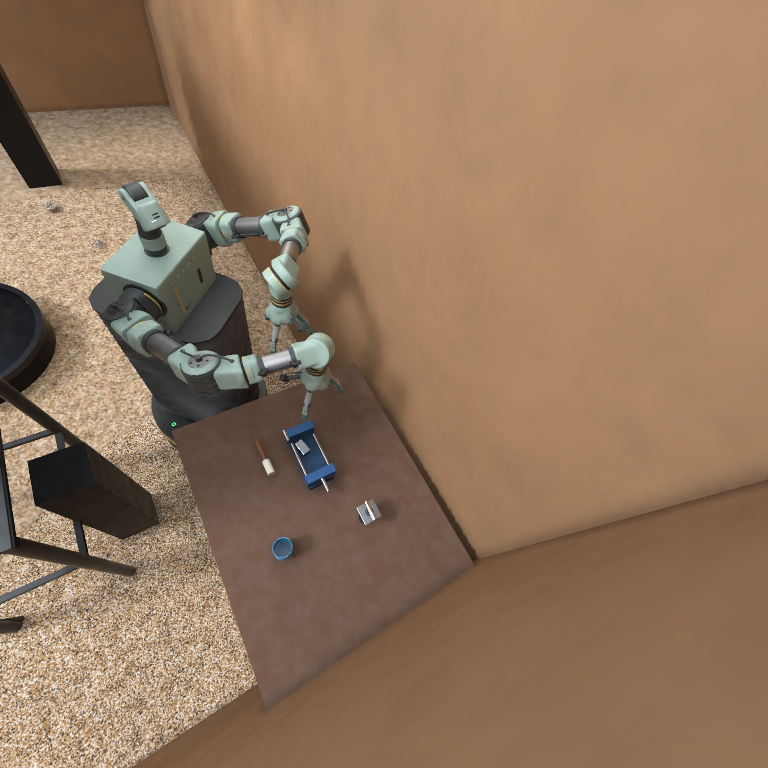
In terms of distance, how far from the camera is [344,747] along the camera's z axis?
479 millimetres

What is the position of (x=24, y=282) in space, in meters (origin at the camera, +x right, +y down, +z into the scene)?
(-2.215, -0.625, 2.349)

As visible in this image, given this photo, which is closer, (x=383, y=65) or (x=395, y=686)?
(x=395, y=686)

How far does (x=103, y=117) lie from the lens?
3.289 m

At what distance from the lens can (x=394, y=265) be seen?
1128 millimetres

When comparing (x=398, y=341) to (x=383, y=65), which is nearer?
(x=383, y=65)

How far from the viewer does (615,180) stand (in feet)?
1.769

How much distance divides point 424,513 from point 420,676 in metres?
0.743

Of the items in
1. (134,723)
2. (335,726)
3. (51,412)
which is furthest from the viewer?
(51,412)

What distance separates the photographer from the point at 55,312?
228.8 centimetres

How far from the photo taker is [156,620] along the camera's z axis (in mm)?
1651

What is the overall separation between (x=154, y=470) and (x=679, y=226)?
2229 mm

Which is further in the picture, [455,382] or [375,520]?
[375,520]

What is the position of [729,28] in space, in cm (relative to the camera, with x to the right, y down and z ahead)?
(36.0, -37.0, 39.7)

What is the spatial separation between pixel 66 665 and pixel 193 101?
3.299 m

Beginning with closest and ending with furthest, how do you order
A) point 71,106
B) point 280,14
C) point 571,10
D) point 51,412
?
point 571,10 < point 280,14 < point 51,412 < point 71,106

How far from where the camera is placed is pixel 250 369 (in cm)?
91.9

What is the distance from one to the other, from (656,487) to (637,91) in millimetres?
589

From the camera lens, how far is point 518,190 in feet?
2.229

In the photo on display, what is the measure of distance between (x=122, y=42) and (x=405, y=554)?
4.374 m

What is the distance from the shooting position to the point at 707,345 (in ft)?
1.682

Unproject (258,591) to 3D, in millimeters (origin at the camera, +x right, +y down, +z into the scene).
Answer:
(-361, 597, 1097)

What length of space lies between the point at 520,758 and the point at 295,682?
0.955 m
